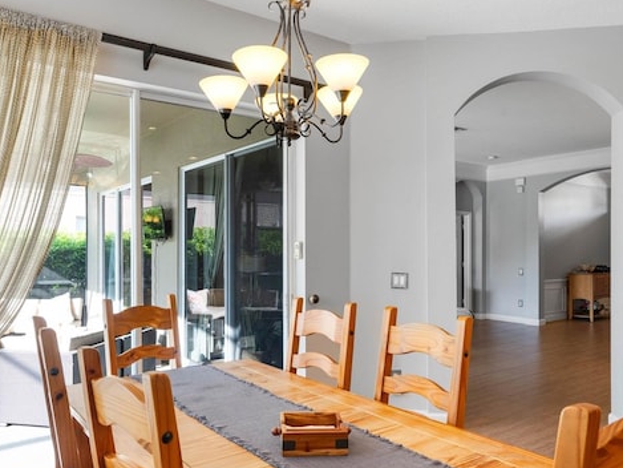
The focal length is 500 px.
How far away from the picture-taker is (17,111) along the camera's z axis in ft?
7.67

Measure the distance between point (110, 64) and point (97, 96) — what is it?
7.6 inches

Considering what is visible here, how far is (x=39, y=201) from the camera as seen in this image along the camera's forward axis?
2396 millimetres

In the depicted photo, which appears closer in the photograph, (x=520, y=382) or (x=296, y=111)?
(x=296, y=111)

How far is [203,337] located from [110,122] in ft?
5.10

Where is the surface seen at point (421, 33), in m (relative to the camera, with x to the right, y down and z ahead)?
(0.78, -1.43, 3.67)

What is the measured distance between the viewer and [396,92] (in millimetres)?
3776

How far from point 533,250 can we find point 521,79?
17.8 feet

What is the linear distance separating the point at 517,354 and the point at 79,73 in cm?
573

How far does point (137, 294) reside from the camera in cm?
286

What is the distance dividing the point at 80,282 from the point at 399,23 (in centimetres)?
265

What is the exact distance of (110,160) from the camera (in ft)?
9.30

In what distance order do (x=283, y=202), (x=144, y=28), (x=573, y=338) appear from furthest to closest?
(x=573, y=338)
(x=283, y=202)
(x=144, y=28)

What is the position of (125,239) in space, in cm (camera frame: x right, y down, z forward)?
(-109, 4, 288)

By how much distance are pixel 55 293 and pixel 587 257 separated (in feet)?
32.9

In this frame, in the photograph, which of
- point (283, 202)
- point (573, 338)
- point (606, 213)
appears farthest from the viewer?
point (606, 213)

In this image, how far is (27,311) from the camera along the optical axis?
252 centimetres

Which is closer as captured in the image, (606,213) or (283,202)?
(283,202)

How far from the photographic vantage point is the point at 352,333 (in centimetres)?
210

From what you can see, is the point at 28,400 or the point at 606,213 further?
the point at 606,213

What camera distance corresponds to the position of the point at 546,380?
4.99 meters

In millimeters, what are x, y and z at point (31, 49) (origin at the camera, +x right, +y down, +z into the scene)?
(-1364, -893, 2395)

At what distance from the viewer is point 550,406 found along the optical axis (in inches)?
164
